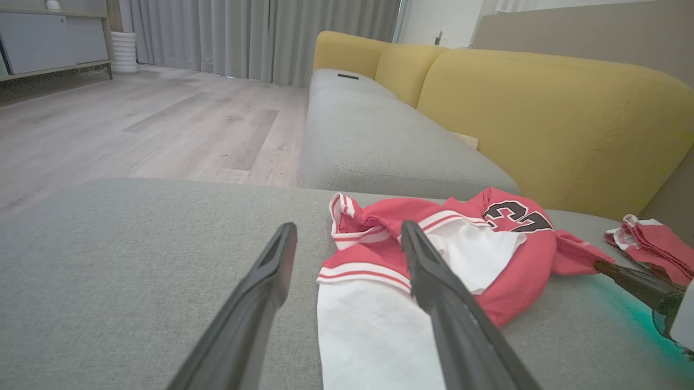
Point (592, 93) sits 0.60 metres from the camera.
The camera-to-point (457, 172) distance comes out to 0.67 metres.
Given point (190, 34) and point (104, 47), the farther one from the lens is point (190, 34).
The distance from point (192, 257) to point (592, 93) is 0.87 metres.
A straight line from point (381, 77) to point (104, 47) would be 2.30 metres long.
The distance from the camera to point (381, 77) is 2.34 metres.
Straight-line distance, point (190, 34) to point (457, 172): 3.65 metres.
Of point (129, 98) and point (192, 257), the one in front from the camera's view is point (192, 257).
